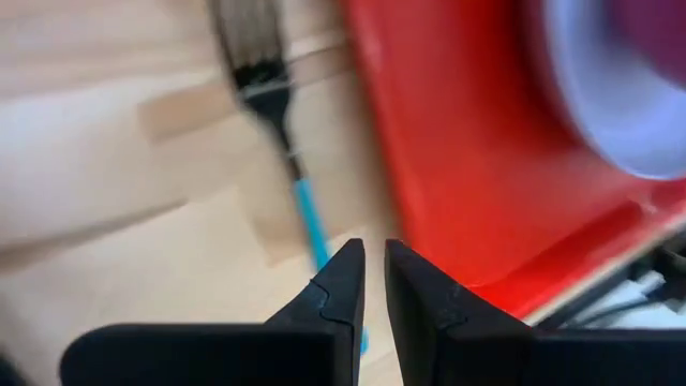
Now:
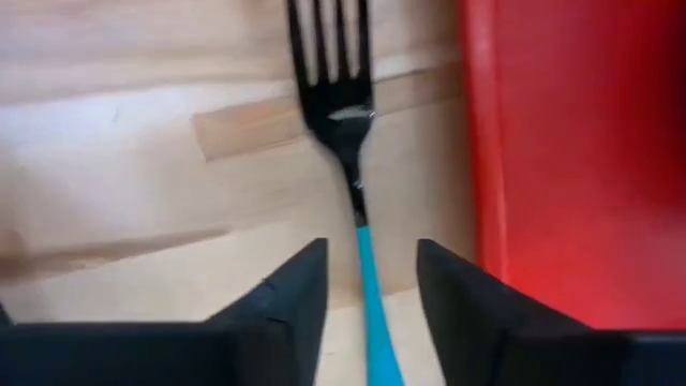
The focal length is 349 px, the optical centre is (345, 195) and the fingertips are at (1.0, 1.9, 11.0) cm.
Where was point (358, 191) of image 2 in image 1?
[290, 151]
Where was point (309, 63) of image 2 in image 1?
[234, 50]
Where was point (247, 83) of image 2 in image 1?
[181, 70]
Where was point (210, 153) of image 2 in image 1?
[155, 137]
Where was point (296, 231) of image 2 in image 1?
[243, 194]
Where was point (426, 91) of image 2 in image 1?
[332, 65]
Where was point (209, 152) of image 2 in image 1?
[154, 137]
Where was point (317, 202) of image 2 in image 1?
[258, 165]
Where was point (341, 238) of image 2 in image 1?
[282, 194]
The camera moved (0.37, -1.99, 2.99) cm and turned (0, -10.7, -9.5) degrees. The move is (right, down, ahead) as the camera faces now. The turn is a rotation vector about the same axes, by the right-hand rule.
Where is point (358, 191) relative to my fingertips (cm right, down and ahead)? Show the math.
Match in image 1: (290, 151)
Lens distortion: small
Without the rotation = (290, 151) rotated by (0, 10.7, 9.5) degrees = (363, 148)
Disparity in y = 148 - 191 = -43 px
Pixels from centre = 148 - 195 = -47 px
Depth = (focal length * move down - pixels from centre * move ahead) / disparity = (349 * (-1.99) - (-47) * 2.99) / (-43) = (-694.51 - (-140.53)) / (-43) = -553.98 / (-43) = 12.9 cm
Right of the camera = (x - centre x) * depth / focal length = (358 - 345) * 12.9 / 349 = 0.5 cm
Down from the camera = (y - centre y) * depth / focal length = (191 - 195) * 12.9 / 349 = -0.1 cm
Offset = (right, down, depth) - fingertips = (0.5, -0.1, 12.9) - (1.0, 1.9, 11.0) = (-0.5, -2.0, 1.9) cm
Between the fingers? no
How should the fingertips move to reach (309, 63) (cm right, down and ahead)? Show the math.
Match in image 1: (234, 50)
Lens distortion: small
Without the rotation = (234, 50) rotated by (0, 10.7, 9.5) degrees = (326, 44)
Disparity in y = 44 - 63 = -19 px
Pixels from centre = 44 - 195 = -151 px
Depth = (focal length * move down - pixels from centre * move ahead) / disparity = (349 * (-1.99) - (-151) * 2.99) / (-19) = (-694.51 - (-451.49)) / (-19) = -243.02 / (-19) = 12.8 cm
Right of the camera = (x - centre x) * depth / focal length = (309 - 345) * 12.8 / 349 = -1.3 cm
Down from the camera = (y - centre y) * depth / focal length = (63 - 195) * 12.8 / 349 = -4.8 cm
Offset = (right, down, depth) - fingertips = (-1.3, -4.8, 12.8) - (1.0, 1.9, 11.0) = (-2.3, -6.7, 1.8) cm
Between the fingers? no
